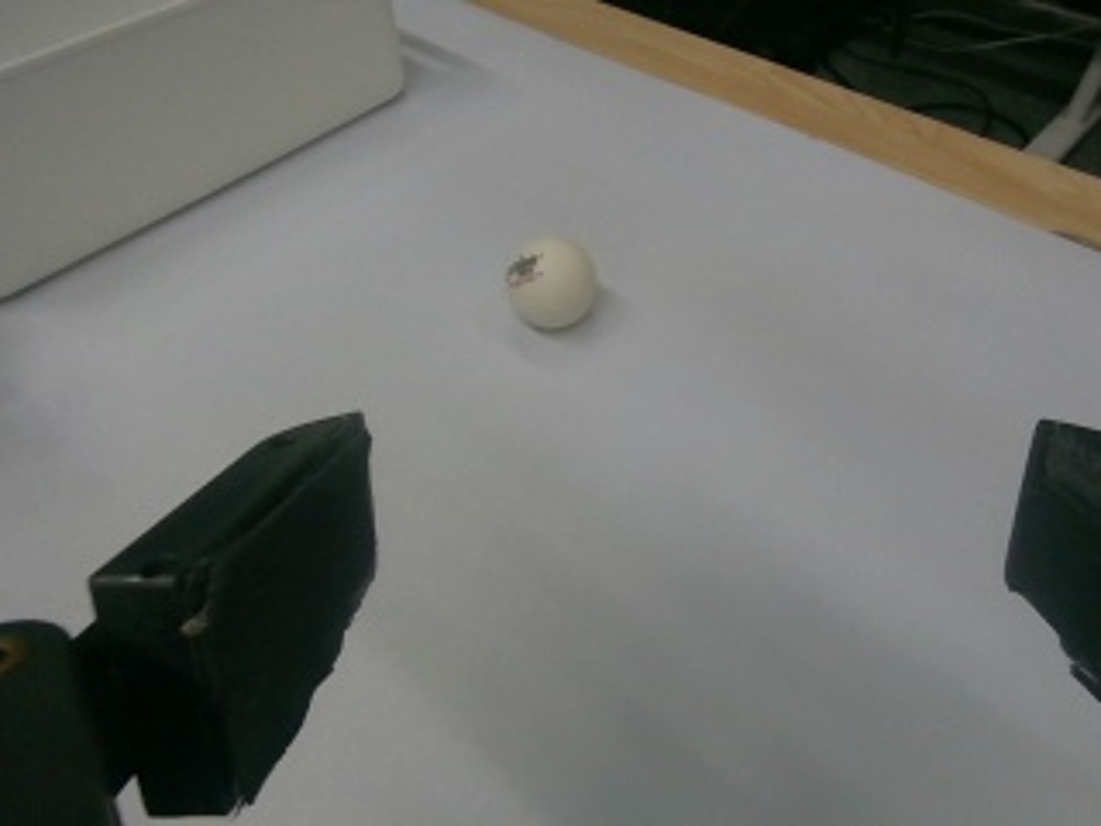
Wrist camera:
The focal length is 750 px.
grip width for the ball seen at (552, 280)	4 cm
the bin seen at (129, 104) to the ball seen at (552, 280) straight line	22 cm
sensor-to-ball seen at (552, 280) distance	31 cm
